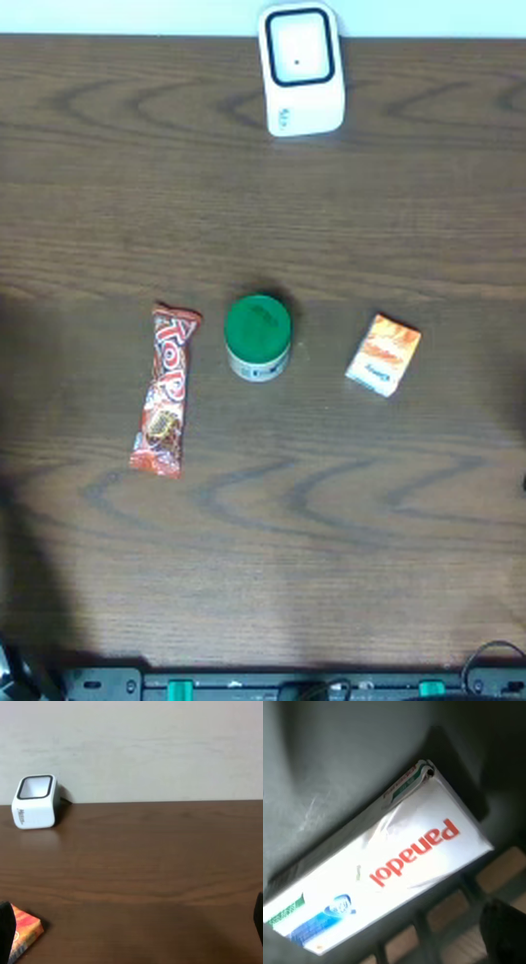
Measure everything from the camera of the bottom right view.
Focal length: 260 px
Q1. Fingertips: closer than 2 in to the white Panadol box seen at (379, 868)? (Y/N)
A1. Y

